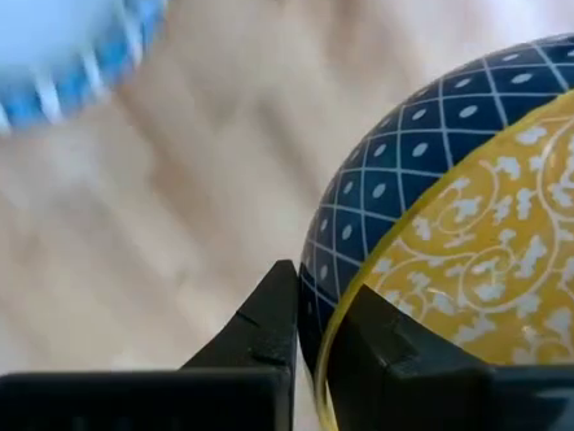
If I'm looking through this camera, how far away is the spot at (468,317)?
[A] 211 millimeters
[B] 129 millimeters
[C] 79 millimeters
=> B
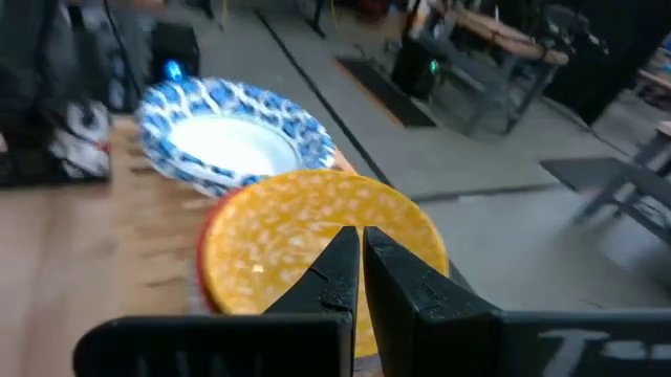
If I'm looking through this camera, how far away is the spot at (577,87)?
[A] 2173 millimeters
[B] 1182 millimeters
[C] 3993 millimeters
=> C
